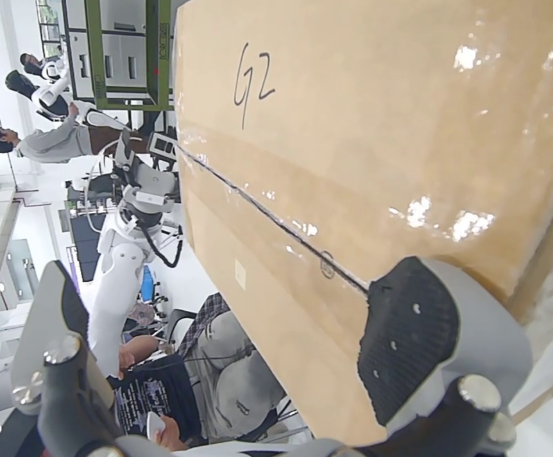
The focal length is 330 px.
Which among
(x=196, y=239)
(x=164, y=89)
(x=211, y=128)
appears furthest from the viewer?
(x=164, y=89)

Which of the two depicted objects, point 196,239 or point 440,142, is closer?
point 440,142

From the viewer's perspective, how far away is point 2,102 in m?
4.942

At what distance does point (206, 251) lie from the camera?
1.055ft

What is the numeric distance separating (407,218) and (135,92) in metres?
1.969

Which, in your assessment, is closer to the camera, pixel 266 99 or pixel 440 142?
pixel 440 142

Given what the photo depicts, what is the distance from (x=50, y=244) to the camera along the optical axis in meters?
5.409

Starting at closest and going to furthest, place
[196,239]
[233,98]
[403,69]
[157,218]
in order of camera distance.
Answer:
[403,69], [233,98], [196,239], [157,218]

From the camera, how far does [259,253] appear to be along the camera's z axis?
8.61 inches

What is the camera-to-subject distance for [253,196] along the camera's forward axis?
209 mm

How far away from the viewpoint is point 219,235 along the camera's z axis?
0.914ft

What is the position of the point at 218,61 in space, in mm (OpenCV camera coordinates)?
(-41, -114, 230)

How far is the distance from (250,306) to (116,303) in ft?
1.320

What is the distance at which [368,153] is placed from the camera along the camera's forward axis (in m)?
0.124

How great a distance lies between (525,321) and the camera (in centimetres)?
9.3

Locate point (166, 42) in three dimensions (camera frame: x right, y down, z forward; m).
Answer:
(-0.494, -0.825, 1.455)

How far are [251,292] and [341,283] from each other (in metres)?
0.106

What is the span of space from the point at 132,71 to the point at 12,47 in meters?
4.902

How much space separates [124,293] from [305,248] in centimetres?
48.3

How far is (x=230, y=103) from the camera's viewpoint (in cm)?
22.0

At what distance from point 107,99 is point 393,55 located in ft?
5.791

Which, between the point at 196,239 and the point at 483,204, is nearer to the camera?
the point at 483,204

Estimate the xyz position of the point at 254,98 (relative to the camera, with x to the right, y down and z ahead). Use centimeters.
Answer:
(-1.4, -7.3, 19.0)
